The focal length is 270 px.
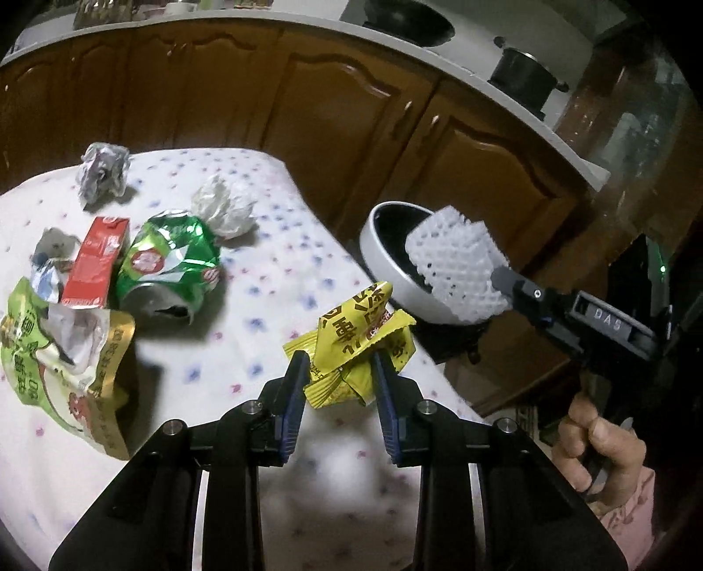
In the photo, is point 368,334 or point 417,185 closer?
point 368,334

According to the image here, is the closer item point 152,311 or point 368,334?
point 368,334

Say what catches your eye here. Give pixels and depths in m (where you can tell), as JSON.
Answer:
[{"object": "crumpled yellow wrapper", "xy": [360, 343], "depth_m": 0.119}, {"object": "grey foil ball", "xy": [103, 174]}, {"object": "crushed green can", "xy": [172, 264], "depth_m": 0.162}, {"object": "white paper ball", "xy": [226, 207], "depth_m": 0.211}, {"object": "white dotted cloth", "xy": [264, 308], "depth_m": 0.202}, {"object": "red carton", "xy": [97, 264]}]

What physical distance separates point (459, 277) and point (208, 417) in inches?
7.29

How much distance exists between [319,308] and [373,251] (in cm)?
9.8

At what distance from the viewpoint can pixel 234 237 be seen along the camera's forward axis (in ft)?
0.792

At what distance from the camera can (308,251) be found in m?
0.261

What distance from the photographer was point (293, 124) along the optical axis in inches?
25.78

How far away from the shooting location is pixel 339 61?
50.2cm

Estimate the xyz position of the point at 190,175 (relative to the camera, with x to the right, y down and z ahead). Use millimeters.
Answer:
(-183, -140, 277)

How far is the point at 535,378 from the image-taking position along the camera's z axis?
1.421ft

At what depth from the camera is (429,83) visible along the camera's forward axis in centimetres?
46.5

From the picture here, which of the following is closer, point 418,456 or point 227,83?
point 418,456

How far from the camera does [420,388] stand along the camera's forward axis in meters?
0.202

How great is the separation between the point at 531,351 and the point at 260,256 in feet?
2.902

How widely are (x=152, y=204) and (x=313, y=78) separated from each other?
0.579m

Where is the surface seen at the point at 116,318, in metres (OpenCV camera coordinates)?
(-0.119, 0.016, 0.108)

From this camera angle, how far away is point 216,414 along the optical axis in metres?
0.138
